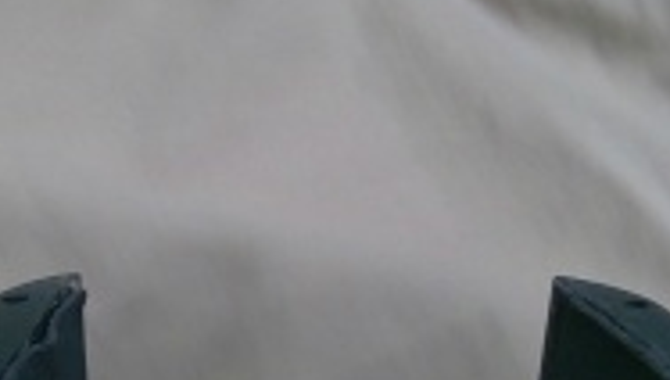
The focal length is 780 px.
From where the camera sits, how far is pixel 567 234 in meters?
0.18

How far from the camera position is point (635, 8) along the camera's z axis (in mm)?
234

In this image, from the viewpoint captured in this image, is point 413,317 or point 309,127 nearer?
point 413,317

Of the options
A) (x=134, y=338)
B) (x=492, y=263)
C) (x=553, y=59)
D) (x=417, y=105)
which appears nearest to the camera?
(x=134, y=338)

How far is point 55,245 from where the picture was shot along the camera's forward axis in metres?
0.15

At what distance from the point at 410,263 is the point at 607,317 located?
0.08 m

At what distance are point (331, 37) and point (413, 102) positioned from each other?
0.092 ft

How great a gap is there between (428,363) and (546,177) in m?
0.06

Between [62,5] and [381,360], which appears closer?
[381,360]

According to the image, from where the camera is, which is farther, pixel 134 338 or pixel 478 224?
pixel 478 224

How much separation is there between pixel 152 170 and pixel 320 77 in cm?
5.1

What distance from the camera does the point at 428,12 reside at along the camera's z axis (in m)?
0.22

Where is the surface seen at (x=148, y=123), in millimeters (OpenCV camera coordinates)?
(-43, -15, 179)

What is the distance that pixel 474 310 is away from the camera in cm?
16.7

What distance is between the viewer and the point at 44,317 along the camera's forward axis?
85mm

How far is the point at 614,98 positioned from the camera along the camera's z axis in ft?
0.70

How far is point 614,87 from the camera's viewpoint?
217mm

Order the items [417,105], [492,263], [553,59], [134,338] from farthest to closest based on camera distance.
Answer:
[553,59] > [417,105] > [492,263] > [134,338]

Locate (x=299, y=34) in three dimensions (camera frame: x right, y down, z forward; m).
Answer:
(-0.010, -0.039, 0.207)

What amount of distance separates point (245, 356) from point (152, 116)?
6.2cm

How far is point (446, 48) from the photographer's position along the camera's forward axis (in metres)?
0.21

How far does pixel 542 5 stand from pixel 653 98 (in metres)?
0.04

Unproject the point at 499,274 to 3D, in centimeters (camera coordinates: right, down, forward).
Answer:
(3.5, 1.9, 17.4)
